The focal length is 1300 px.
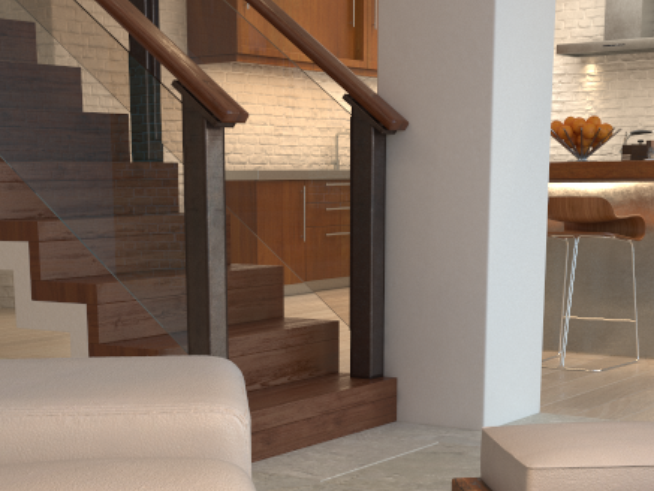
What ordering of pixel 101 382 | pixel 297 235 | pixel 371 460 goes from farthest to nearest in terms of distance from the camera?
pixel 297 235 → pixel 371 460 → pixel 101 382

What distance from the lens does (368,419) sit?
4536mm

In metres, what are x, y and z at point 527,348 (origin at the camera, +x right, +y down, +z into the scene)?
(0.72, 0.37, 4.75)

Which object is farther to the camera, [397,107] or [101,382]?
[397,107]

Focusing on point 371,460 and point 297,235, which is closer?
point 371,460

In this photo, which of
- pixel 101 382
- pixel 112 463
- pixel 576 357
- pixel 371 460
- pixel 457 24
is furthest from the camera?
pixel 576 357

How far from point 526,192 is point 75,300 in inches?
63.4

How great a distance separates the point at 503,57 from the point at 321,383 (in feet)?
4.03

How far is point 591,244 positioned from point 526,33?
210 cm

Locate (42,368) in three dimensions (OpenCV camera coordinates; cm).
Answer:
(-53, 22, 240)

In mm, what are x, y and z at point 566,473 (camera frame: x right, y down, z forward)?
(384, 363, 2077)

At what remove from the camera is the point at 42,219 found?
14.7 feet

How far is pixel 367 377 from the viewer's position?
15.2 ft

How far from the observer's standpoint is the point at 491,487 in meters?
2.32

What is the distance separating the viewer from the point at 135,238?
4086 mm

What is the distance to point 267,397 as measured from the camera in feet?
14.0

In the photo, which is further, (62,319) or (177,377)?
(62,319)

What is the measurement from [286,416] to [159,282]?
0.58 metres

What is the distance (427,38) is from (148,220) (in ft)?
3.89

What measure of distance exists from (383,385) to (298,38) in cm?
124

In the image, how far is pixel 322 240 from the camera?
478 cm

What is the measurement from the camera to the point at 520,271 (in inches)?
184

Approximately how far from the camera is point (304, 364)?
4.64m
